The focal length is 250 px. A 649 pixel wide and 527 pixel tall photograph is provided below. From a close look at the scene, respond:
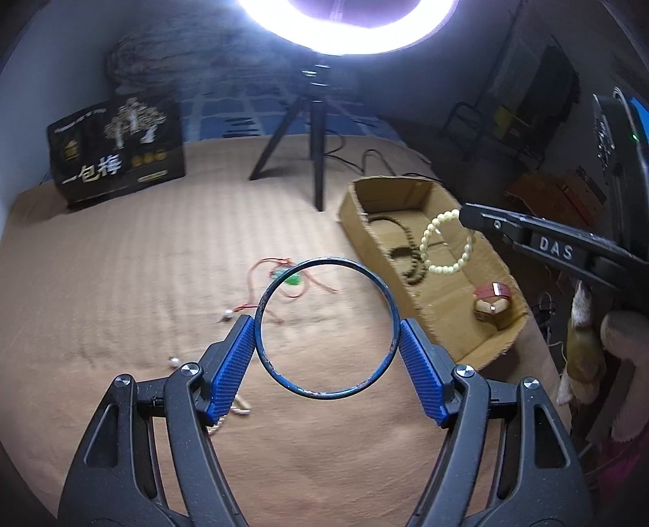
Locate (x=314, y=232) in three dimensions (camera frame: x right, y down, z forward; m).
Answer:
(-0.014, -0.031, 0.327)

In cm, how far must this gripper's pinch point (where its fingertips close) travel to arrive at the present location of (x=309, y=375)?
11.5

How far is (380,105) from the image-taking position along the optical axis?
5.171ft

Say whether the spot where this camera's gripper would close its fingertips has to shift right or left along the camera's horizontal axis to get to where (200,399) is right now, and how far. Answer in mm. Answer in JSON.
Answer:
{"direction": "left", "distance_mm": 40}

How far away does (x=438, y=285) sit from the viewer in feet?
1.01

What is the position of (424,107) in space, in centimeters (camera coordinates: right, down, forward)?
(79.6, -118.1, 162.6)

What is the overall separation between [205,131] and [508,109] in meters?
2.18

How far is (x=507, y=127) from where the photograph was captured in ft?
4.66

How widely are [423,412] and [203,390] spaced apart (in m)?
0.23

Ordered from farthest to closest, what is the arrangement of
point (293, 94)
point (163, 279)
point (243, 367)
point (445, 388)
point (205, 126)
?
point (293, 94), point (205, 126), point (163, 279), point (243, 367), point (445, 388)

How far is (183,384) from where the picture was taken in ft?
0.21

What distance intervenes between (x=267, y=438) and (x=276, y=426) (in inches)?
0.57

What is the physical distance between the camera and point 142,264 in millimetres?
239

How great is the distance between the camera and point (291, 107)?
295mm

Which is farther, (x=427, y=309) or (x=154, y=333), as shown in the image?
(x=427, y=309)

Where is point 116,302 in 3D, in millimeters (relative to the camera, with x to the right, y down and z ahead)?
(-232, 52, 202)

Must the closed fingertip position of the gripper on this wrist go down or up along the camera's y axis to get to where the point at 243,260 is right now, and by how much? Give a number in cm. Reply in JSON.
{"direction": "up", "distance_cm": 2.9}

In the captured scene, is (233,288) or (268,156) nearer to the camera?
(233,288)

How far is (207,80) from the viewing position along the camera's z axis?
0.71m

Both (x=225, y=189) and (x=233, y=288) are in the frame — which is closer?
(x=233, y=288)

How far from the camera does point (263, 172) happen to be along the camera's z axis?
385mm

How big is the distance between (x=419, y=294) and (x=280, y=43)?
103.0 cm

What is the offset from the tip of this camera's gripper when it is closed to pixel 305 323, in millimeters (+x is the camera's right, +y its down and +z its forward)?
(-20, 35, 117)

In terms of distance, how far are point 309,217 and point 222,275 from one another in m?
0.14

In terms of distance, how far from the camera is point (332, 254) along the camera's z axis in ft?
1.02

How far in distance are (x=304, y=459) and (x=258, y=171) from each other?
1.250 ft

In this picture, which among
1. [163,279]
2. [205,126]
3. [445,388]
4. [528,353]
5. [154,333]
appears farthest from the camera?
[205,126]
